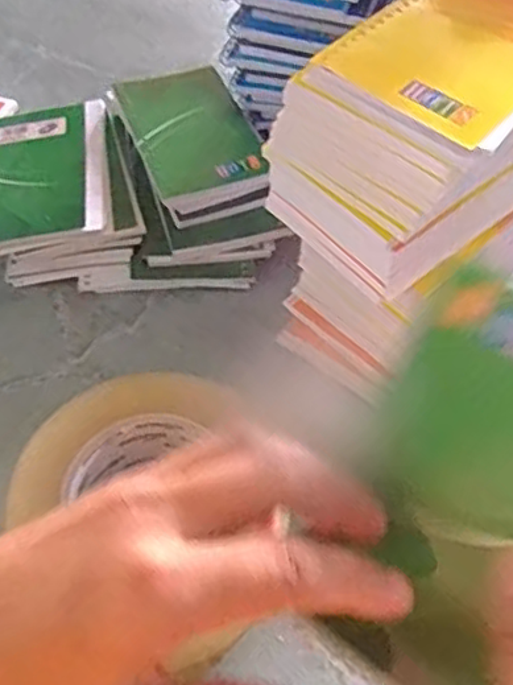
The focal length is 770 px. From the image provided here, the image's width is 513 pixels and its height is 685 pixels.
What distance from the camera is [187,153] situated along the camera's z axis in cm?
51.0

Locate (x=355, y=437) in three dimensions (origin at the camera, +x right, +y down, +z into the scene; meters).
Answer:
(0.032, 0.030, 0.251)

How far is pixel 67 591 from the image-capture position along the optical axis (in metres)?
0.201

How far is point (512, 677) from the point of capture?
212mm

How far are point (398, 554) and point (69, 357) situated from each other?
280 millimetres

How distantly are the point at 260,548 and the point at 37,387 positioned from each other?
28.5 cm

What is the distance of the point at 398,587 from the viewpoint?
22.6 centimetres

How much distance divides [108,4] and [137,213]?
1.033 feet

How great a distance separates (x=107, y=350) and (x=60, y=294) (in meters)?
0.055

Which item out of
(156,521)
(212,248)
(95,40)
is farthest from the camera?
(95,40)

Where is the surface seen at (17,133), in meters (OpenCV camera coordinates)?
(-0.174, -0.152, 0.550)

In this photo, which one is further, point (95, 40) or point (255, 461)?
point (95, 40)

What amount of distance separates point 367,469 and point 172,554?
2.95 inches

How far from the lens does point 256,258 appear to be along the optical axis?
50.5cm

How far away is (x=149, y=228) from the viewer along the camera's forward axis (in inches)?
19.75

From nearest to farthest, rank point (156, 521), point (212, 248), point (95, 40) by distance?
1. point (156, 521)
2. point (212, 248)
3. point (95, 40)

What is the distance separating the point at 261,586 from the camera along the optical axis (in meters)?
0.203

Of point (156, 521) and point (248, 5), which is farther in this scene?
point (248, 5)

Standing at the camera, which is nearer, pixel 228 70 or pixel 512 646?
pixel 512 646

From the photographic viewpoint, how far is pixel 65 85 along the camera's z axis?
65.2 cm

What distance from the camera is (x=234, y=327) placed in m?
0.481

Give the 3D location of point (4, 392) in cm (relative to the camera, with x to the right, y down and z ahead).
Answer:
(-14.8, 2.8, 45.9)

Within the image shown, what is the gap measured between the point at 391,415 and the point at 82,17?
0.602 metres
